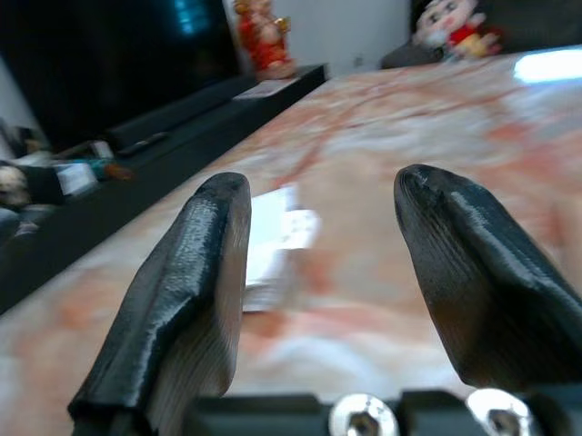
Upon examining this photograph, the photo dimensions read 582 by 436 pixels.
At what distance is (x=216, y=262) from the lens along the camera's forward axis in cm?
6.1

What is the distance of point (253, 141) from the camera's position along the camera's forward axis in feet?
2.008

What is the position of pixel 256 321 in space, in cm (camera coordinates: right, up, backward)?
(-2.2, -7.6, -25.6)

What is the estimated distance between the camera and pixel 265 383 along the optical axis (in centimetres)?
21.1

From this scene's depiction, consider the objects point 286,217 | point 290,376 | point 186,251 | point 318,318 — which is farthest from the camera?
point 286,217

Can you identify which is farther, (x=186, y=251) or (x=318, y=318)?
(x=318, y=318)

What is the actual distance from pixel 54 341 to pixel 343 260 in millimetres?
230

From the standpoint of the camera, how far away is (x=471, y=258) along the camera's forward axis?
0.062 meters

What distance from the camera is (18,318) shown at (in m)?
0.316

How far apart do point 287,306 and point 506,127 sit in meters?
0.365

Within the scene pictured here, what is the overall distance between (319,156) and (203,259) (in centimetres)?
43.9

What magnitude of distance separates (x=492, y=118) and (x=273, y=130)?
0.336 m

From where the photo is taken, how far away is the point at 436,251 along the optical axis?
0.075 meters

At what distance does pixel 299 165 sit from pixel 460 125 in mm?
216

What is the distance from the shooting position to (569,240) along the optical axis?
0.839 feet

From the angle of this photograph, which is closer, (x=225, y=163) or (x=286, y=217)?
(x=286, y=217)

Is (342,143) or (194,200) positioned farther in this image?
(342,143)

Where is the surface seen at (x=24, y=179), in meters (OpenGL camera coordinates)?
(-0.731, 0.090, -1.028)

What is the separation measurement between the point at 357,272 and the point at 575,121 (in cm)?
35.0

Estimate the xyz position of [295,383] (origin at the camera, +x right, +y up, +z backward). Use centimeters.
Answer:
(0.4, -9.7, -20.7)

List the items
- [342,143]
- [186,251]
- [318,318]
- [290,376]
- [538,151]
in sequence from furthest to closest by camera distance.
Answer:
[342,143]
[538,151]
[318,318]
[290,376]
[186,251]

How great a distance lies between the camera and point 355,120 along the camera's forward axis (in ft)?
1.932

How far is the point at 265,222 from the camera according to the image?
1.025 feet
